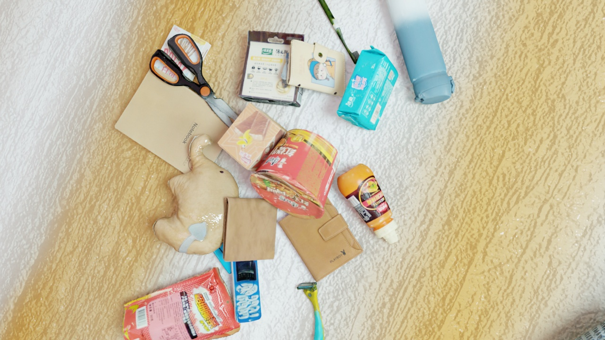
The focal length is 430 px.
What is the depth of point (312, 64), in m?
0.769
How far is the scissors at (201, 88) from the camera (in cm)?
84.3
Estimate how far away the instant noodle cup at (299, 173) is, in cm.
74.5
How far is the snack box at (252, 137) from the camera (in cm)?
79.2
